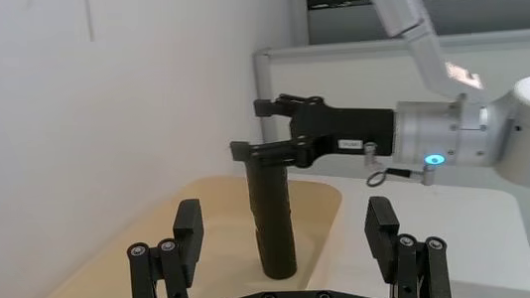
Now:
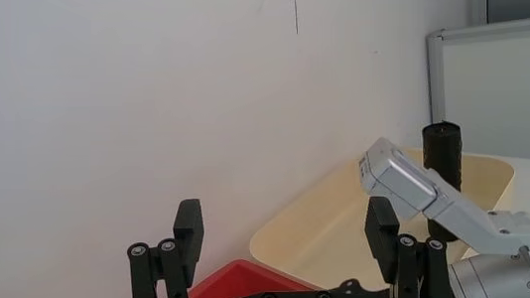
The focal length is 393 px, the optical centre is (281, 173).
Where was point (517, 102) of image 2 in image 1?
hidden
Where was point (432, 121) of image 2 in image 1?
[264, 141]
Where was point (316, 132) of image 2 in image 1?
[127, 162]
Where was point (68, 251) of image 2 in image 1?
out of view
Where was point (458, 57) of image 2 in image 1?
[284, 76]
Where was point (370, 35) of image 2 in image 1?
[191, 48]
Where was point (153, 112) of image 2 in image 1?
out of view
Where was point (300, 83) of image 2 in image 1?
[100, 103]
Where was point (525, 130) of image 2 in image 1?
hidden
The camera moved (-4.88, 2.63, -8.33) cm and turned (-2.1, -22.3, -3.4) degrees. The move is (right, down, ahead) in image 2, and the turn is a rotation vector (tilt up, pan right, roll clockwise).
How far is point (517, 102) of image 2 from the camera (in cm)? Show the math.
In image 1: hidden, so can't triangulate
Depth ≈ 86.2 cm
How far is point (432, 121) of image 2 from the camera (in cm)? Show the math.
In image 1: (264, 141)
Lens distortion: small
With the camera's turn undone = (264, 141) rotated by (2.1, 22.3, 3.4) degrees = (425, 128)
Disparity in x = 425 - 432 = -7 px, too small to triangulate
Depth ≈ 100.2 cm
